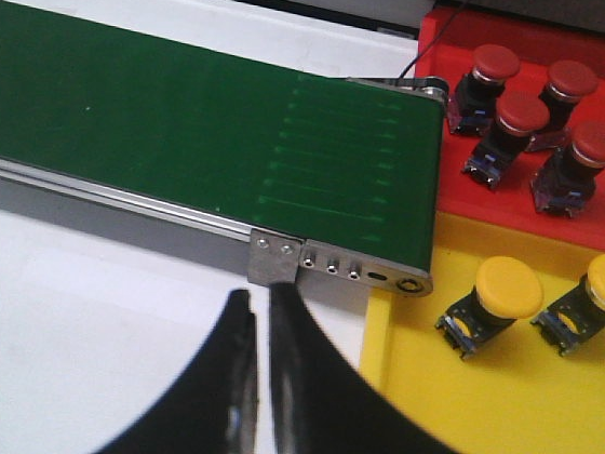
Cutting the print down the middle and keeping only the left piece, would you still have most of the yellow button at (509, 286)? No
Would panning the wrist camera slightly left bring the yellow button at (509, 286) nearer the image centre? No
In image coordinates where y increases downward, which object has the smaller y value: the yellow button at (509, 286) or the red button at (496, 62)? The red button
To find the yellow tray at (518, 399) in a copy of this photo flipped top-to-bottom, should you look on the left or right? Right
